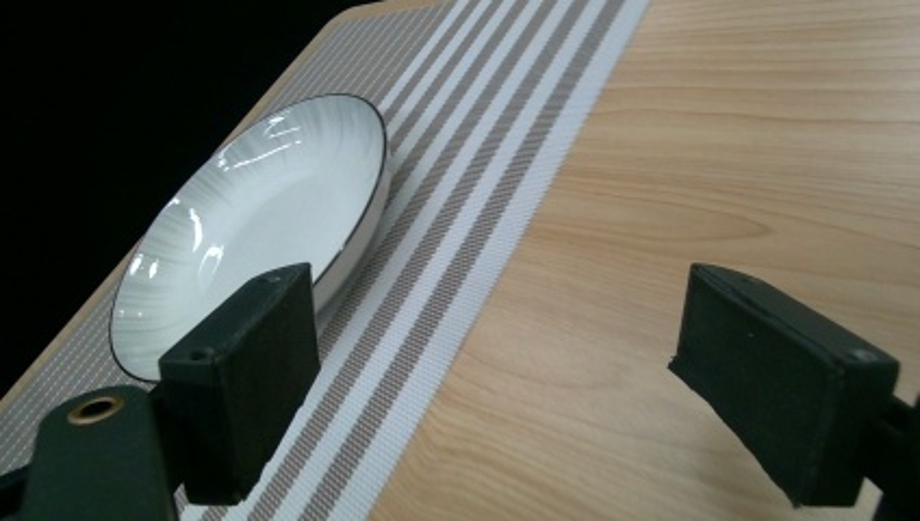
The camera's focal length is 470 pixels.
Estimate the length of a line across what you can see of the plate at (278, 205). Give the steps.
True size ≈ 17.0 cm
Opposite edges: (127, 372), (380, 119)
Size in the image = √((380 − 127)² + (372 − 119)²) = 358 px
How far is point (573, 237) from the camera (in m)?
0.182
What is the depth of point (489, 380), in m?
0.164
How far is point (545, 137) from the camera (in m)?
0.219
